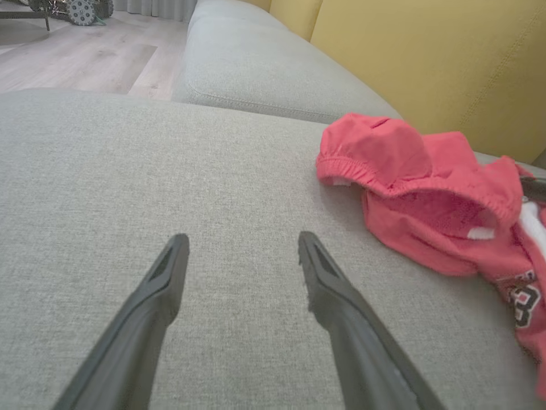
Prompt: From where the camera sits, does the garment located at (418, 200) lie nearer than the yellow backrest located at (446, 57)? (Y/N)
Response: Y

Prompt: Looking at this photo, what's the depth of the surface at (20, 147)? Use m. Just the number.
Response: 0.226

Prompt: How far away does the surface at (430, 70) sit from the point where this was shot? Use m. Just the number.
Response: 0.731

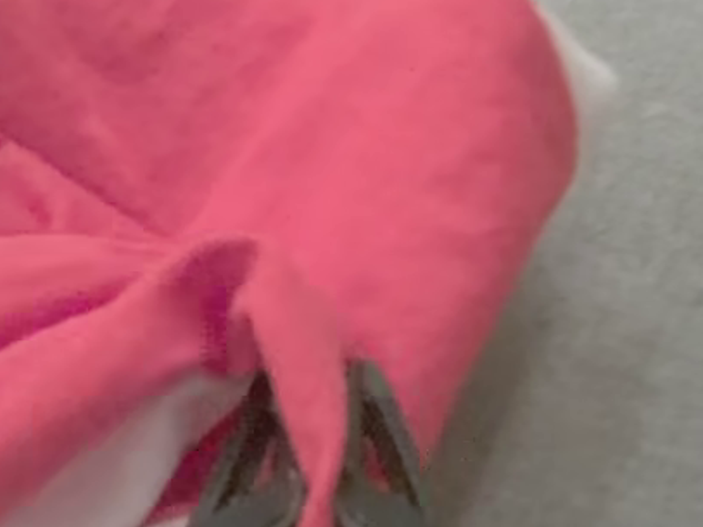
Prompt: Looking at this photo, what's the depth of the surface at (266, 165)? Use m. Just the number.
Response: 0.162

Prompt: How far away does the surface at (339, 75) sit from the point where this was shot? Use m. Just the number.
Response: 0.163

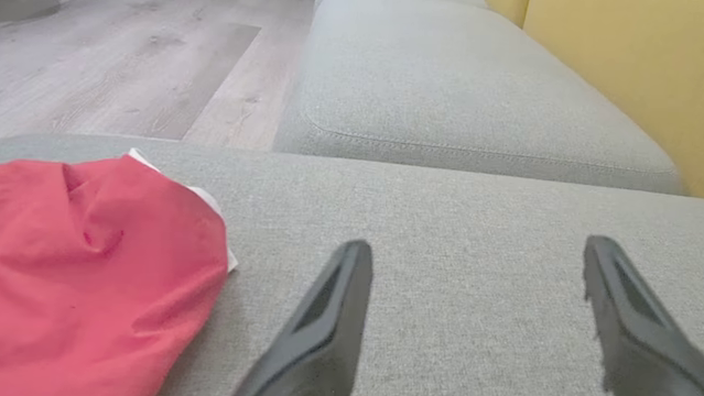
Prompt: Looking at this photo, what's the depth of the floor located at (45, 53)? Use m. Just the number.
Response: 1.752

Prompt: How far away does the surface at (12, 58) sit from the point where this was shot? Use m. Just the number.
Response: 1.680

